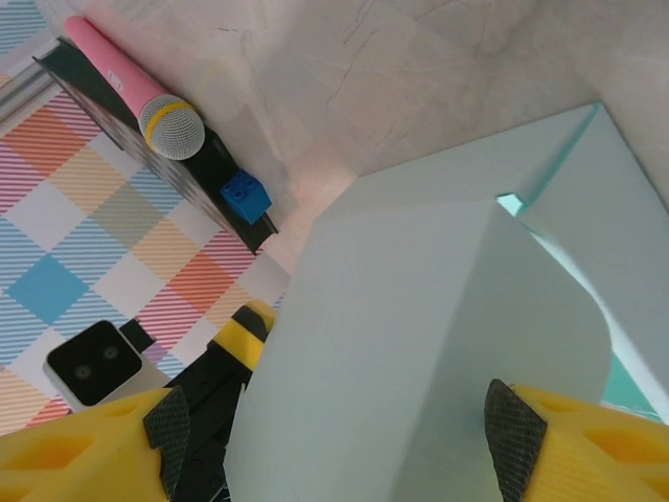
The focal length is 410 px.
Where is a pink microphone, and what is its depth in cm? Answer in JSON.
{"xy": [170, 124], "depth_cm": 34.6}
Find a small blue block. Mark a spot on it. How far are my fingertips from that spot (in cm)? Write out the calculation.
Where the fingertips would meet: at (336, 407), depth ≈ 9.3 cm
Small blue block: at (243, 192), depth ≈ 40.4 cm
Forward = object depth - fingertip depth = 40.4 - 9.3 = 31.1 cm
Right of the fingertips ≈ -8.7 cm
Down from the fingertips ≈ -9.4 cm
Straight-line distance = √(forward² + right² + down²) = √(31.1² + (-8.7)² + (-9.4)²) = 33.6 cm
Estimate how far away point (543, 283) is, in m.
0.110
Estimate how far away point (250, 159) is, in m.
0.370
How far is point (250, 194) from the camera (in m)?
0.405
